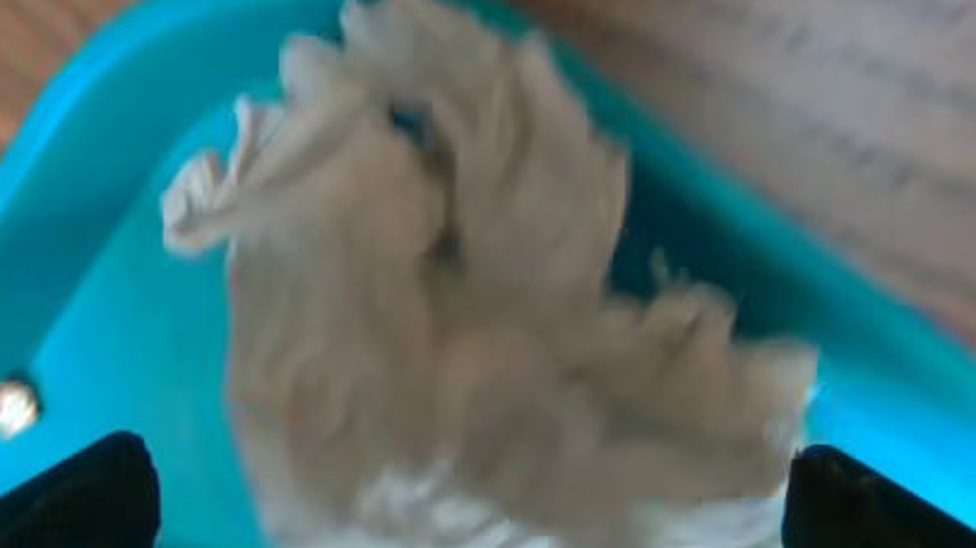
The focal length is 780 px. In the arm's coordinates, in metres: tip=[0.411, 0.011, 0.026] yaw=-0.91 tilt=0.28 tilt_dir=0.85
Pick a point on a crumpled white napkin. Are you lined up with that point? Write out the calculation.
Crumpled white napkin: pixel (472, 320)
Spot straight below the gripper: (469, 455)
Gap right in the picture ≈ 0.000 m
Gap up in the picture ≈ 0.016 m
Picture right, in the arm's axes = (cos(yaw), sin(yaw)) = (cos(-0.91), sin(-0.91)) = (0.614, -0.790)
Picture up, in the arm's axes = (-sin(yaw), cos(yaw)) = (0.790, 0.614)
Move = gap right * picture right + gap up * picture up = 0.000 * (0.614, -0.790) + 0.016 * (0.790, 0.614) = (0.013, 0.010) m
Target = tip + move = (0.411, 0.011) + (0.013, 0.010) = (0.424, 0.021) m
Distance to move = sqrt(0.013^2 + 0.010^2) = 0.016 m
Lined up (within 0.02 m)? 0.016 < 0.02, so yes
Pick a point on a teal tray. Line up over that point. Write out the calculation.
Teal tray: pixel (63, 397)
Spot straight below the gripper: (469, 455)
Gap right in the picture ≈ -0.069 m
Gap up in the picture ≈ -0.006 m (measured parallel to the ground, though from here the point appears above the landing spot)
Picture right, in the arm's axes = (cos(yaw), sin(yaw)) = (cos(-0.91), sin(-0.91)) = (0.614, -0.790)
Picture up, in the arm's axes = (-sin(yaw), cos(yaw)) = (0.790, 0.614)
Move = gap right * picture right + gap up * picture up = -0.069 * (0.614, -0.790) + (-0.006) * (0.790, 0.614) = (-0.047, 0.051) m
Target = tip + move = (0.411, 0.011) + (-0.047, 0.051) = (0.364, 0.062) m
Distance to move = sqrt((-0.047)^2 + 0.051^2) = 0.069 m
Lined up to begin with (within 0.02 m)? 0.069 >= 0.02, so no
